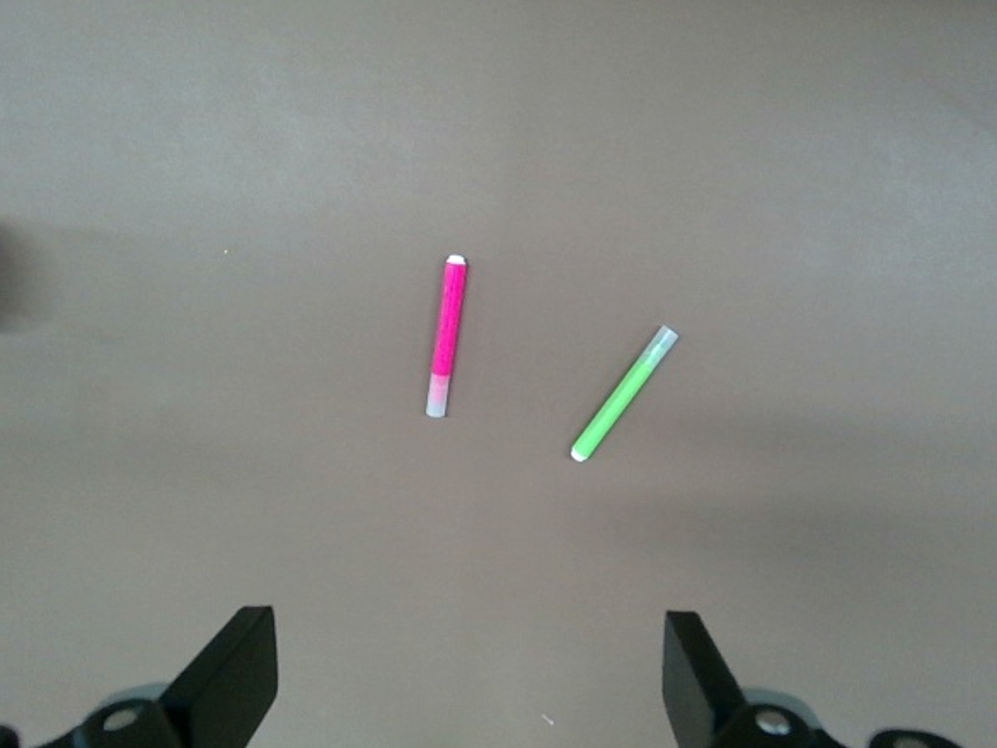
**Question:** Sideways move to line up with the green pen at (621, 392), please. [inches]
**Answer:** 3.8 in right.

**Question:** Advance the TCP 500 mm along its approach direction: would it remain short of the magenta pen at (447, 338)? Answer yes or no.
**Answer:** no

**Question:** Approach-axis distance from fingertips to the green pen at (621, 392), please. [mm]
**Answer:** Something like 383 mm.

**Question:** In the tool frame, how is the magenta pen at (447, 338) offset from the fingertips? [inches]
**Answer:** It's 1.8 in left, 2.2 in up and 15.1 in forward in the gripper's frame.

